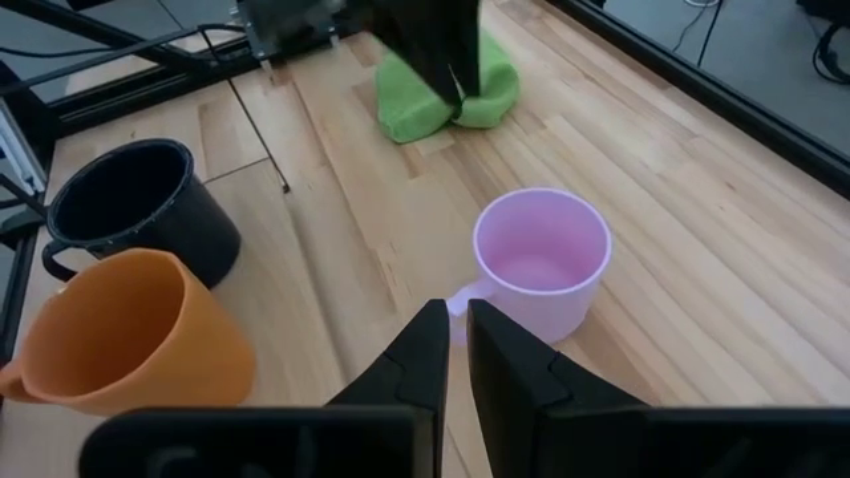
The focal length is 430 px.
Scanning upward from the bottom edge of the image, which of the orange mug at (137, 344) or the black mug at (134, 203) do you hit last? the black mug
As a diptych made by cutting this image in two, which panel omits the handle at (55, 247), right or left? right
